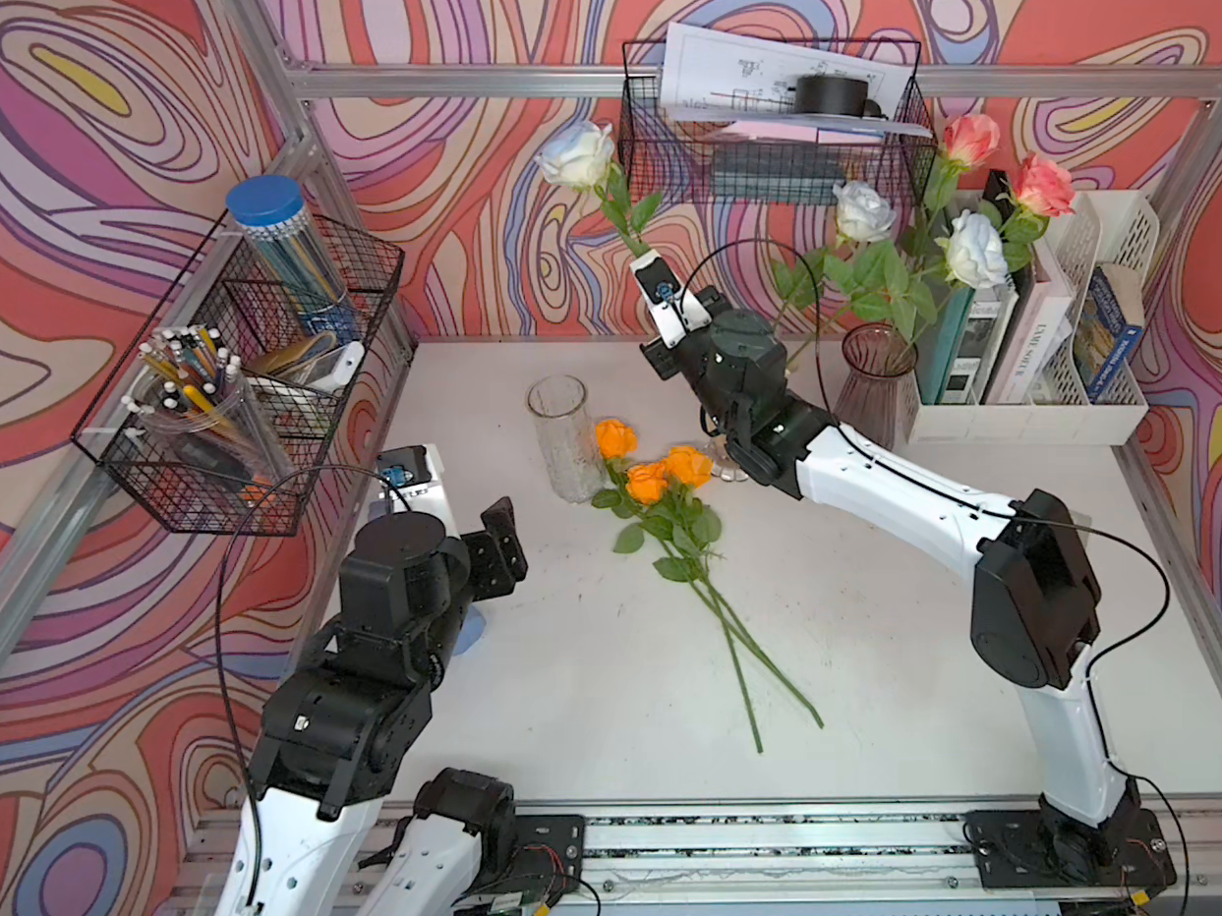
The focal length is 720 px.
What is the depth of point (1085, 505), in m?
1.019
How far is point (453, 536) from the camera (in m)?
0.598
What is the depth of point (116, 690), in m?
0.678
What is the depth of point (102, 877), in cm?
65.4
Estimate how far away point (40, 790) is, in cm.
59.7
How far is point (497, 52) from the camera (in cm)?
90.9
